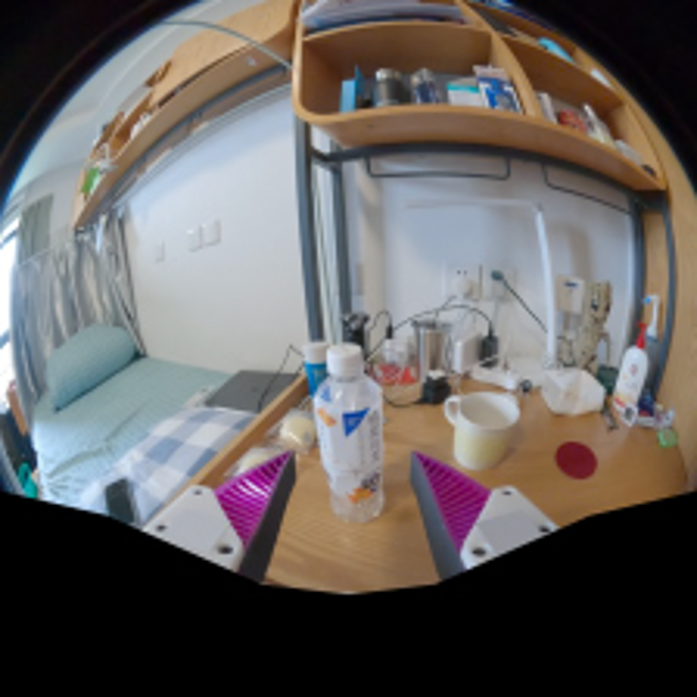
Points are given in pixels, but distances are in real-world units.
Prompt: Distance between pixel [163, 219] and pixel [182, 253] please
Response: 23.1 cm.

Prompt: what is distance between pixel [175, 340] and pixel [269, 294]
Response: 62.0 cm.

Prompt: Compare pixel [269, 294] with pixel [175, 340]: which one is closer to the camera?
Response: Pixel [269, 294].

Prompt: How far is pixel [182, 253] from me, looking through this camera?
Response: 88.3 cm.

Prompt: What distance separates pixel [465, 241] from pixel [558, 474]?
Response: 51.8 cm.

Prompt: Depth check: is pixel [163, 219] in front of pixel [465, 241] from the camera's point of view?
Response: Nope.

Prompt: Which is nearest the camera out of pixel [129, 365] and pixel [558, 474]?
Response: Pixel [558, 474].

